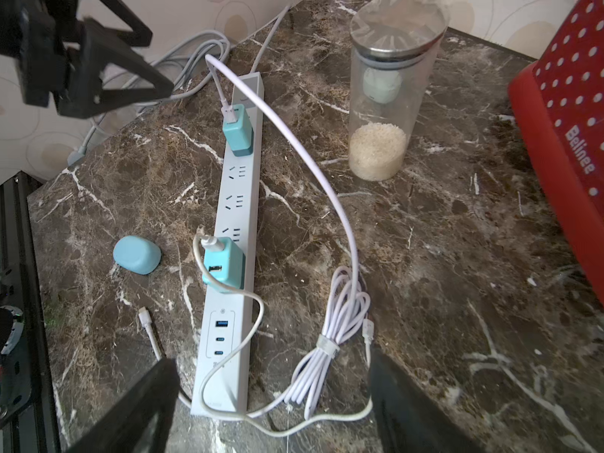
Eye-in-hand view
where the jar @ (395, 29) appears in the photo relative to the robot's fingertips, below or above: Above.
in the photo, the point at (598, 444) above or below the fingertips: Below.
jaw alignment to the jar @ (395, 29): 8.9 centimeters to the right and 12.5 centimeters up.
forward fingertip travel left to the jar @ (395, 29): 16.4 centimeters.
